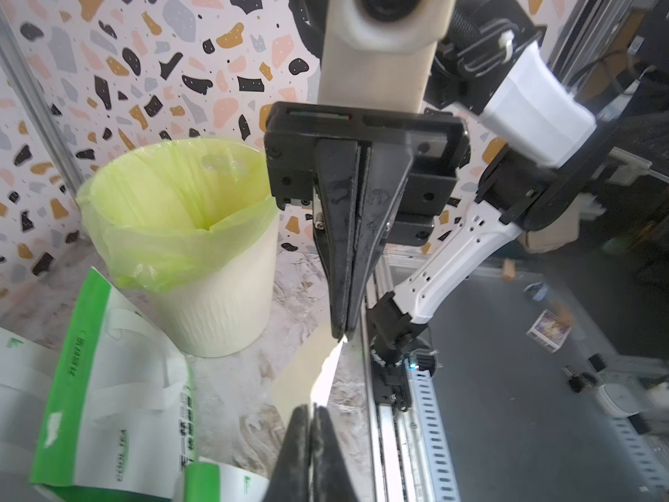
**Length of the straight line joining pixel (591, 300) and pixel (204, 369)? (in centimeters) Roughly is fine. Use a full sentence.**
The real-world distance between pixel (591, 300) and pixel (204, 369) is approximately 99 centimeters.

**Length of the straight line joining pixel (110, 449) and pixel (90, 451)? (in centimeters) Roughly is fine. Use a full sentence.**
The real-world distance between pixel (110, 449) and pixel (90, 451) is approximately 2 centimeters.

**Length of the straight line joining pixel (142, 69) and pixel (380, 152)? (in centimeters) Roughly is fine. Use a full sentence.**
The real-world distance between pixel (142, 69) and pixel (380, 152) is approximately 64 centimeters.

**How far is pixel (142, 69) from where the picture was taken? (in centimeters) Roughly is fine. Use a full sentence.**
The distance from the camera to pixel (142, 69) is 54 centimeters.

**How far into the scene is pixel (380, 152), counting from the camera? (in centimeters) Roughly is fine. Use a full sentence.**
The depth of pixel (380, 152) is 13 centimeters.

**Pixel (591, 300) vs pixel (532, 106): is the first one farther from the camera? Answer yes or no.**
Yes.

